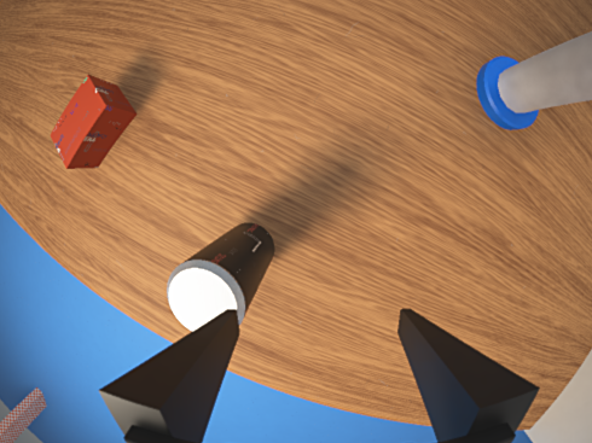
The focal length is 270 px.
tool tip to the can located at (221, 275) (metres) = 0.07
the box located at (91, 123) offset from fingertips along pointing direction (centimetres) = 11
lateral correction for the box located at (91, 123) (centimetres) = left: 23
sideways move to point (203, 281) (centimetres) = left: 7
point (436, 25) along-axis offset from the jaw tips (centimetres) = 17
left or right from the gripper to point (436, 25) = right
